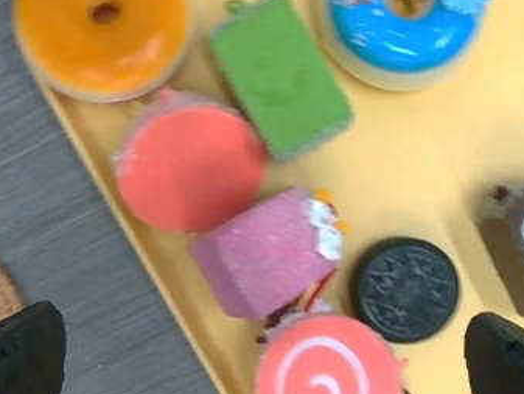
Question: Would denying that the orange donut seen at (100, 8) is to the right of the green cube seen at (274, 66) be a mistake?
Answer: No

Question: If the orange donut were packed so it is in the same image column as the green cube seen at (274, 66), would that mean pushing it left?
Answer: No

